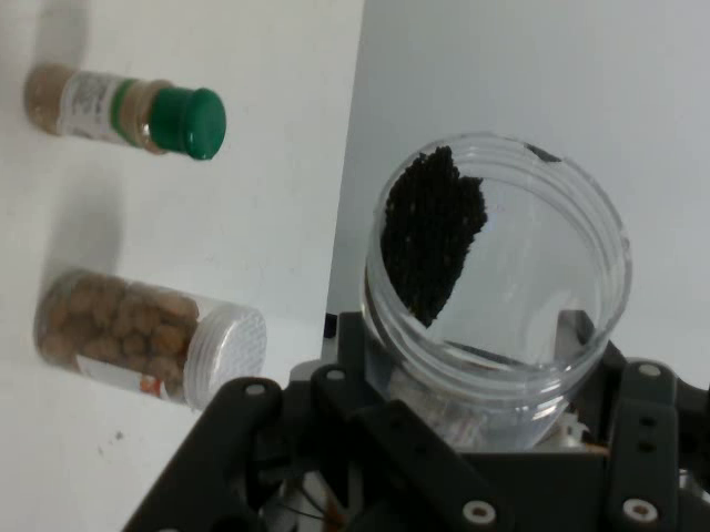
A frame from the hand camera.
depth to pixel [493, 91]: 1.026m.
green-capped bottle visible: True.
